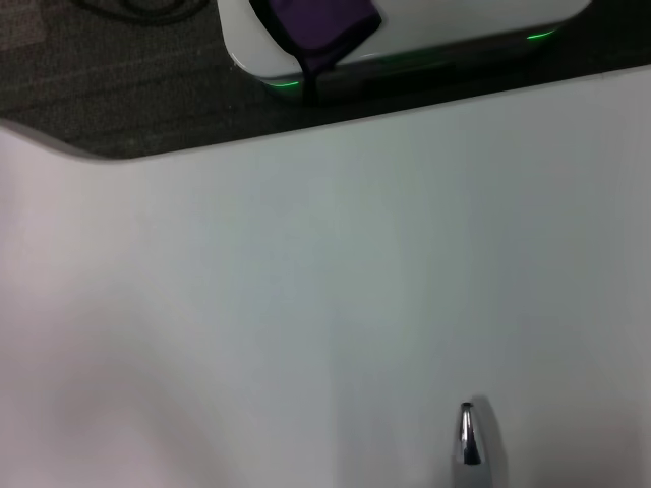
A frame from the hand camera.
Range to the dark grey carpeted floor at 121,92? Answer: 39.6 in
